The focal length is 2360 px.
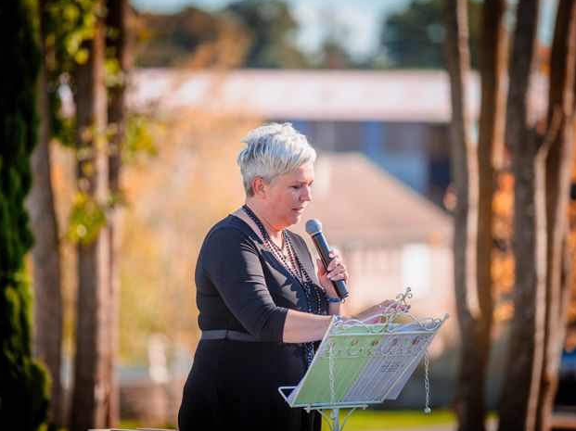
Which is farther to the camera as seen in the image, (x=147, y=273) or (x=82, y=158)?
(x=147, y=273)

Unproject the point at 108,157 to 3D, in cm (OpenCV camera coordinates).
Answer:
(-212, -69, 2796)

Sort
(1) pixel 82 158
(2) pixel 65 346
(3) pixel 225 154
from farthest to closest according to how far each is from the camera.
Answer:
1. (3) pixel 225 154
2. (2) pixel 65 346
3. (1) pixel 82 158

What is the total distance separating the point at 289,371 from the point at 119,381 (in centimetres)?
4334

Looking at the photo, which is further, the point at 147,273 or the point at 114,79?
the point at 147,273

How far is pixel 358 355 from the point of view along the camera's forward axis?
867cm

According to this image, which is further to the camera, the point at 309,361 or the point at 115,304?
the point at 115,304

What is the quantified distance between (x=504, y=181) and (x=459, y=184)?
19.1 meters

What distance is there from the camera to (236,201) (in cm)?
6396

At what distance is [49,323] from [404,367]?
48.9ft

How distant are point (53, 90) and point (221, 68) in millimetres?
39188

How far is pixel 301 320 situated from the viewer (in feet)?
28.9

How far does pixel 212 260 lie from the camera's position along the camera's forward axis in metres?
9.15

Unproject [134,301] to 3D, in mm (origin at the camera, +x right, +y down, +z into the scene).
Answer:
(-3788, 2135, 58383)

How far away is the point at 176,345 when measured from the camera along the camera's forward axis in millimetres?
59815

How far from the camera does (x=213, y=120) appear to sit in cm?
6464

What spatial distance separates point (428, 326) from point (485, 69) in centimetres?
2047

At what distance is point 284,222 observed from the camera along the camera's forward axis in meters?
9.50

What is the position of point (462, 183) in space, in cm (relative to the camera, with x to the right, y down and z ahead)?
(212, -38, 2868)

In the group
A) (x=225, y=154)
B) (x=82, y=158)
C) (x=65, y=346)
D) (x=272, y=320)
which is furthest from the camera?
(x=225, y=154)

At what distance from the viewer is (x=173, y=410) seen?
51.4 metres

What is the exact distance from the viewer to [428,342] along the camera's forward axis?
9.01 metres

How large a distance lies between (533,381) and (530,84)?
3.40 m
